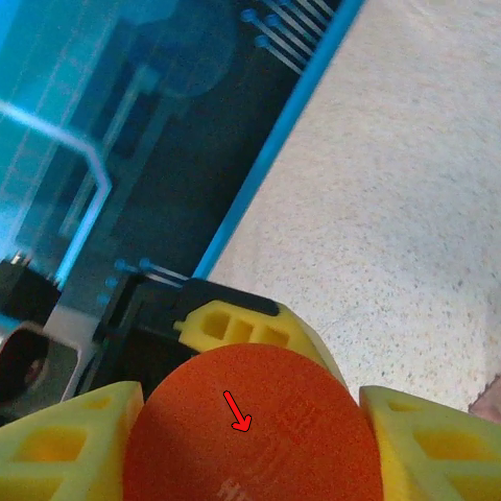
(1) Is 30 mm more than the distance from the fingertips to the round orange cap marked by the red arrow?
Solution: Yes.
